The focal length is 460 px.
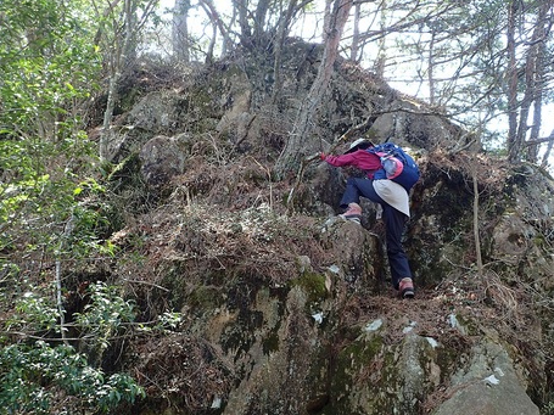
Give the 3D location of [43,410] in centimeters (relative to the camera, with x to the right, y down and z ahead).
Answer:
(-203, 177, 416)

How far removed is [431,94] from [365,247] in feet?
30.5

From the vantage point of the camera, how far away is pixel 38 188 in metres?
4.49

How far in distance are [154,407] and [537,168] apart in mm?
7127

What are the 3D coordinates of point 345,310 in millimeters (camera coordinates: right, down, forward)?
(859, 1297, 5790)

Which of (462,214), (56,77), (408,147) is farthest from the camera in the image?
(408,147)

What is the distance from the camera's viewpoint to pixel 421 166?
7.88m

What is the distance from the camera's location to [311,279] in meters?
5.70

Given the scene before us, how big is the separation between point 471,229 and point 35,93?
19.7ft

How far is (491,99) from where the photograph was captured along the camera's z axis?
10.6 metres

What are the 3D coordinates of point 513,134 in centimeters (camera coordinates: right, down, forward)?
(458, -142, 878)

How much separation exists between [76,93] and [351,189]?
4.11 meters

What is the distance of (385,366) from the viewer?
4.91 m

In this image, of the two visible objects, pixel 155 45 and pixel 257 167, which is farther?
pixel 155 45

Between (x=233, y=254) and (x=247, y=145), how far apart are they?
376cm

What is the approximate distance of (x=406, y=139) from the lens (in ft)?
30.9

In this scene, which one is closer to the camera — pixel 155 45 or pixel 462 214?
pixel 462 214

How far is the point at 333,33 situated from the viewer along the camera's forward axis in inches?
321

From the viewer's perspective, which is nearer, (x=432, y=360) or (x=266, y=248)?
(x=432, y=360)

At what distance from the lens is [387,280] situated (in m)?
6.76

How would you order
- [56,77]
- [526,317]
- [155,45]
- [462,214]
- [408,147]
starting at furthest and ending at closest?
[155,45] → [408,147] → [462,214] → [526,317] → [56,77]

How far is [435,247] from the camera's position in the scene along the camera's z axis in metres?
7.03

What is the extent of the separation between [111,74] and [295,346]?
6.36 metres
